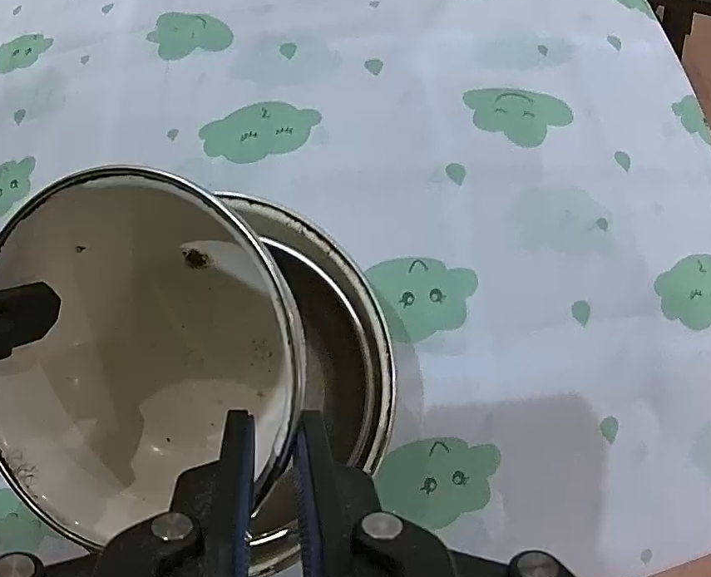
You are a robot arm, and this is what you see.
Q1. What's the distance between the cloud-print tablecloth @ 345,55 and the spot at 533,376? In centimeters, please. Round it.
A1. 22 cm.

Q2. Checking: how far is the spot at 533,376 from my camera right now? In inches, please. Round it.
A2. 10 in.

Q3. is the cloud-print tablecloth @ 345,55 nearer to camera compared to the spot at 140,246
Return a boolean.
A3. False

